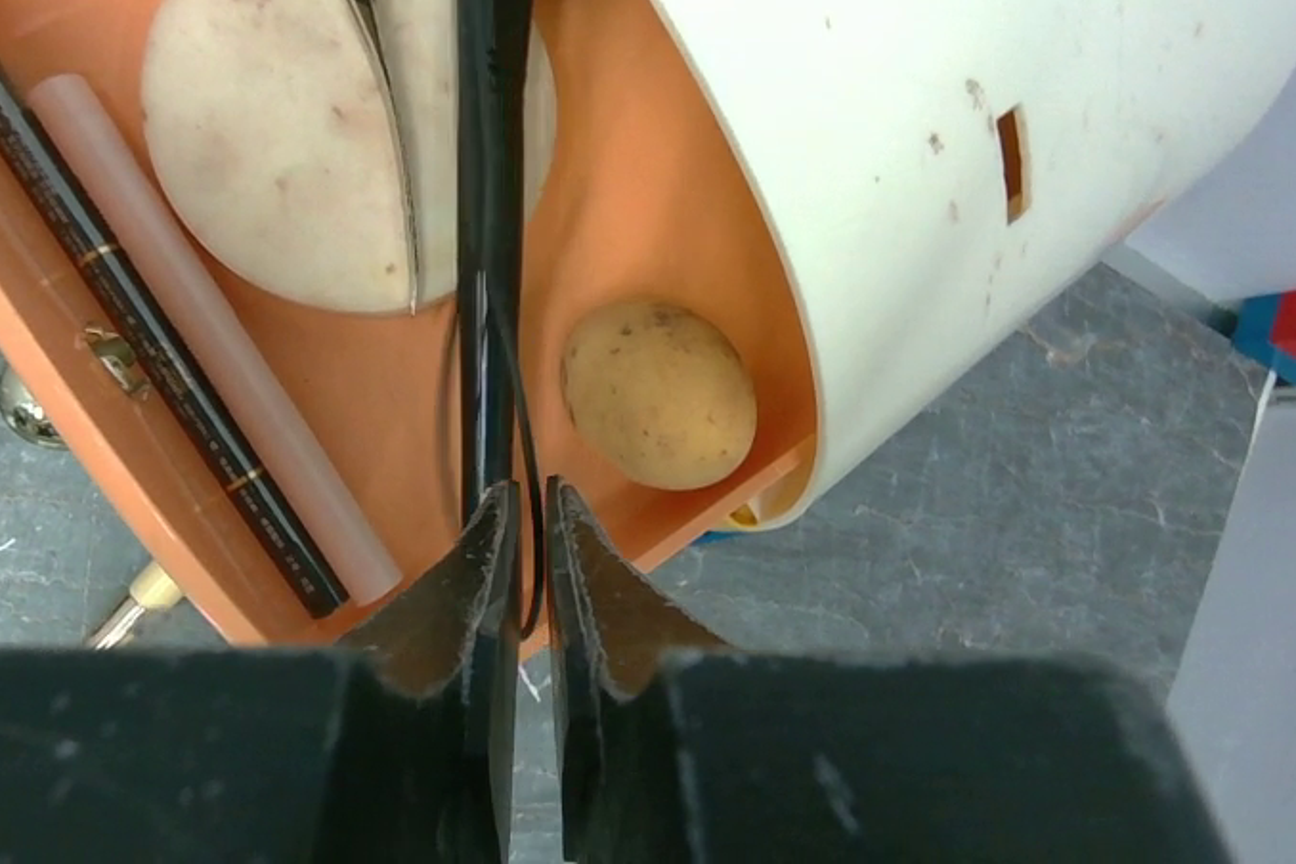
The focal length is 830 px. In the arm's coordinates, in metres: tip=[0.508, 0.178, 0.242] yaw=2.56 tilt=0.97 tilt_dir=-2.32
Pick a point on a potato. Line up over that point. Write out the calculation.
Potato: pixel (658, 392)
Going straight down, the gripper lands at: (415, 476)
Offset right in the image ≈ 0.030 m
Offset up in the image ≈ 0.021 m
Image right, in the arm's axes = (cos(yaw), sin(yaw)) = (cos(2.56), sin(2.56)) = (-0.836, 0.549)
Image up, in the arm's axes = (-sin(yaw), cos(yaw)) = (-0.549, -0.836)
Move = offset right · image right + offset up · image up = 0.030 · (-0.836, 0.549) + 0.021 · (-0.549, -0.836) = (-0.037, -0.001) m
Goal = tip + move = (0.508, 0.178) + (-0.037, -0.001) = (0.471, 0.177) m
Distance to move = √((-0.037)² + (-0.001)²) = 0.037 m
Lined up already (within 0.02 m)? 0.037 ≥ 0.02, so no
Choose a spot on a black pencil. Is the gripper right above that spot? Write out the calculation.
Black pencil: pixel (117, 310)
Going straight down, the gripper lands at: (415, 476)
Offset right in the image ≈ -0.077 m
Offset up in the image ≈ 0.037 m
Image right, in the arm's axes = (cos(yaw), sin(yaw)) = (cos(2.56), sin(2.56)) = (-0.836, 0.549)
Image up, in the arm's axes = (-sin(yaw), cos(yaw)) = (-0.549, -0.836)
Move = offset right · image right + offset up · image up = -0.077 · (-0.836, 0.549) + 0.037 · (-0.549, -0.836) = (0.044, -0.073) m
Goal = tip + move = (0.508, 0.178) + (0.044, -0.073) = (0.552, 0.105) m
Distance to move = √(0.044² + (-0.073)²) = 0.085 m
Lined up (within 0.02 m)? 0.085 ≥ 0.02, so no
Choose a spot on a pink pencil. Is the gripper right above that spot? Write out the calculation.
Pink pencil: pixel (216, 341)
Going straight down, the gripper lands at: (415, 476)
Offset right in the image ≈ -0.059 m
Offset up in the image ≈ 0.032 m
Image right, in the arm's axes = (cos(yaw), sin(yaw)) = (cos(2.56), sin(2.56)) = (-0.836, 0.549)
Image up, in the arm's axes = (-sin(yaw), cos(yaw)) = (-0.549, -0.836)
Move = offset right · image right + offset up · image up = -0.059 · (-0.836, 0.549) + 0.032 · (-0.549, -0.836) = (0.032, -0.059) m
Goal = tip + move = (0.508, 0.178) + (0.032, -0.059) = (0.540, 0.119) m
Distance to move = √(0.032² + (-0.059)²) = 0.067 m
Lined up (within 0.02 m)? 0.067 ≥ 0.02, so no
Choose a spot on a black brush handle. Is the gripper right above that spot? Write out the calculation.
Black brush handle: pixel (490, 234)
Going straight down, the gripper lands at: (415, 476)
Offset right in the image ≈ -0.004 m
Offset up in the image ≈ 0.055 m
Image right, in the arm's axes = (cos(yaw), sin(yaw)) = (cos(2.56), sin(2.56)) = (-0.836, 0.549)
Image up, in the arm's axes = (-sin(yaw), cos(yaw)) = (-0.549, -0.836)
Move = offset right · image right + offset up · image up = -0.004 · (-0.836, 0.549) + 0.055 · (-0.549, -0.836) = (-0.027, -0.048) m
Goal = tip + move = (0.508, 0.178) + (-0.027, -0.048) = (0.481, 0.130) m
Distance to move = √((-0.027)² + (-0.048)²) = 0.055 m
Lined up (within 0.02 m)? 0.055 ≥ 0.02, so no
